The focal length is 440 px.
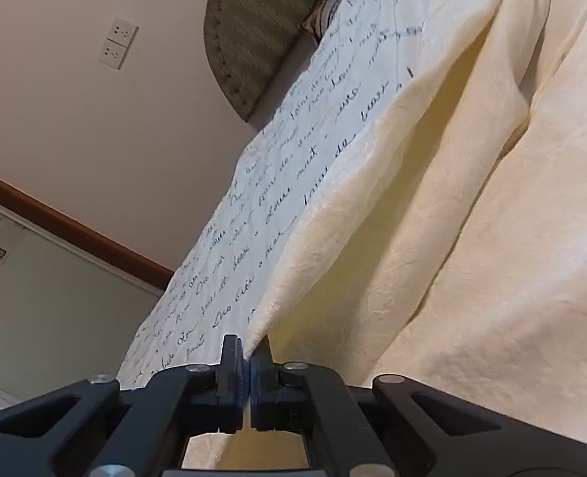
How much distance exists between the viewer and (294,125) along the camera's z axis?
21.30 inches

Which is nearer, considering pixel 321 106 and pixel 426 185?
pixel 426 185

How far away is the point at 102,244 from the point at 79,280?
8.07 inches

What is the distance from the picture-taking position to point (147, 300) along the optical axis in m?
1.751

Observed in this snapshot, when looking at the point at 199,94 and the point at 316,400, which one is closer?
the point at 316,400

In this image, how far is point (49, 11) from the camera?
4.229 feet

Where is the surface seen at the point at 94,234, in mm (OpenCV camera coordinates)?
(-843, -19, 1742)

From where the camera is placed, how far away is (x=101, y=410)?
0.239ft

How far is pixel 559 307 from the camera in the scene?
0.103m

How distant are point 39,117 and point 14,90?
0.163 meters

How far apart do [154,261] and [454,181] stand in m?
1.800

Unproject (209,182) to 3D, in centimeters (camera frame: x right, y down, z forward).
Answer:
(-31.4, -21.4, 164.1)

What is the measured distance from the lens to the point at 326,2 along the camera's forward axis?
117.5 cm

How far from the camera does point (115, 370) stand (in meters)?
1.379

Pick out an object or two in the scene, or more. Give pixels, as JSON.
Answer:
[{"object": "sheet", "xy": [307, 130]}, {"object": "towel", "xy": [485, 231]}]

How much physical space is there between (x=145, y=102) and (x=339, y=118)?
130.2cm

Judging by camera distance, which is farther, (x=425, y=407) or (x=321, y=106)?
(x=321, y=106)

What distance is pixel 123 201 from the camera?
1.683 m
